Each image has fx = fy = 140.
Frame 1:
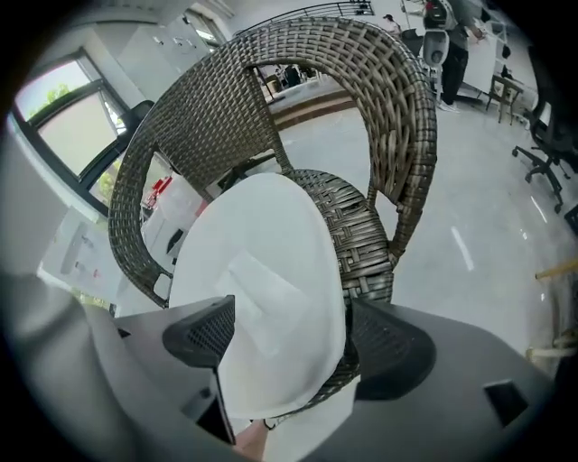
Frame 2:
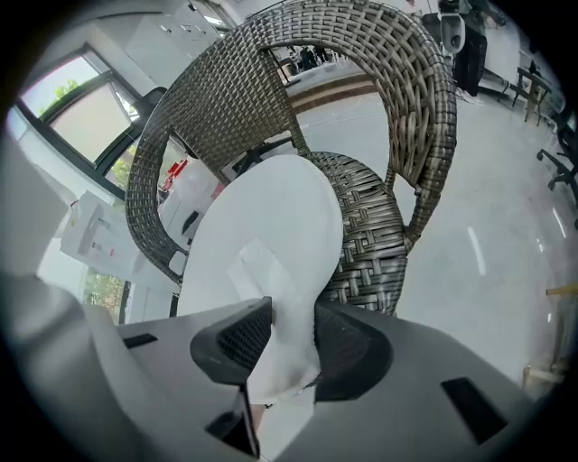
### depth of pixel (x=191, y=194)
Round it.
27 in

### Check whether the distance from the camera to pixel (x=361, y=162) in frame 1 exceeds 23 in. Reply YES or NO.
YES

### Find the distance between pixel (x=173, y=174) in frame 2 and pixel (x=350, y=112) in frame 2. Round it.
60 in

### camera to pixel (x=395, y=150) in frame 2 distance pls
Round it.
4 in

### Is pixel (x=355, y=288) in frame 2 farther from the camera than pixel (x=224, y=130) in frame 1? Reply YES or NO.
NO

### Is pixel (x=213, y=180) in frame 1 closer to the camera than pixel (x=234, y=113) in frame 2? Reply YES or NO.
NO

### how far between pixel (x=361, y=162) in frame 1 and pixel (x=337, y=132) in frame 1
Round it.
22 in

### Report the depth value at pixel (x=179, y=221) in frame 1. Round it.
26 in

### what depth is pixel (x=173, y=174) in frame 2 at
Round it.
24 in

